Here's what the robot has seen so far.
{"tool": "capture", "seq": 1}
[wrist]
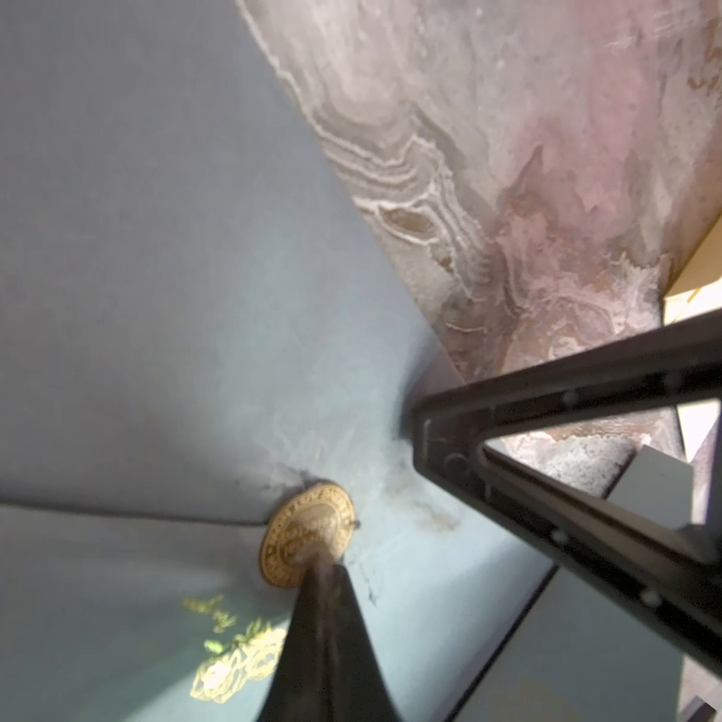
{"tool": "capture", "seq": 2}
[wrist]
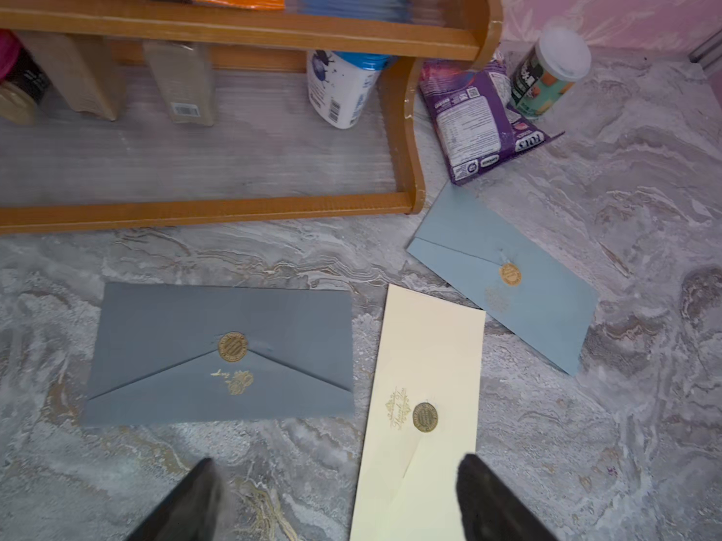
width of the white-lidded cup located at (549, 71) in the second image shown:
6.2 cm
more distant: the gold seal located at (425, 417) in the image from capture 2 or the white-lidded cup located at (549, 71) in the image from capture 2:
the white-lidded cup
